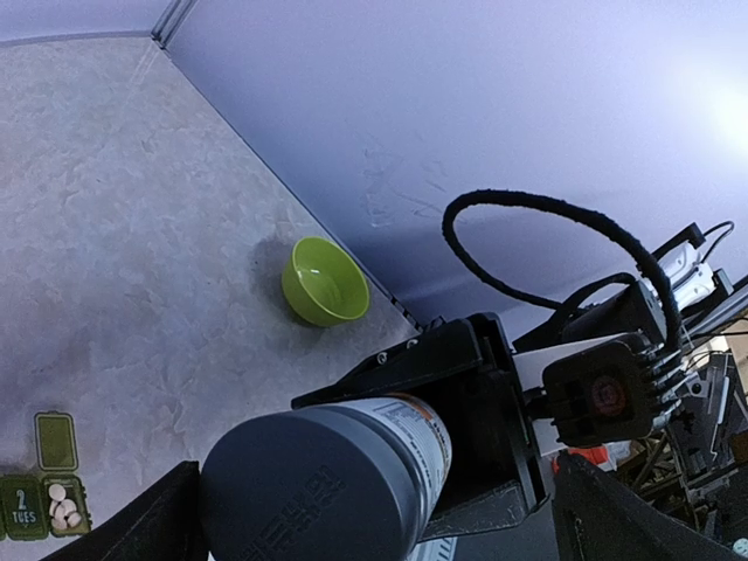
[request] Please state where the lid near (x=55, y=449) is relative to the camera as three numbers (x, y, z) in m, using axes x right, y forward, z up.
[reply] (-0.207, 0.196, -0.109)
